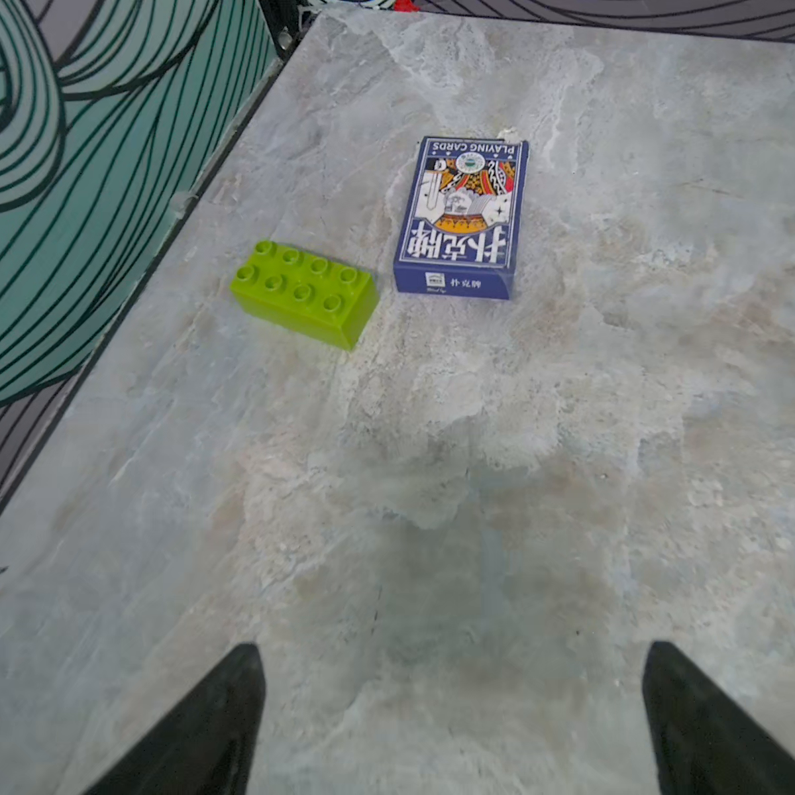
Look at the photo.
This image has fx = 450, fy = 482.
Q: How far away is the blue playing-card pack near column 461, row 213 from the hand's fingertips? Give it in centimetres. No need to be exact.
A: I'd put it at 20 cm.
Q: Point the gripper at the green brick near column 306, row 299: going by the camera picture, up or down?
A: That's a move up.
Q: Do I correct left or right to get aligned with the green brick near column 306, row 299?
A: Left, judging by the image.
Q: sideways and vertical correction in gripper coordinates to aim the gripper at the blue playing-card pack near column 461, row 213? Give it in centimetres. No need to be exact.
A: It's 1 cm to the right and 7 cm up in the gripper's frame.
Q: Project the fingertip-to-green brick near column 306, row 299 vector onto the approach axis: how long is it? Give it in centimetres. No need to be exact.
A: It's 16 cm.
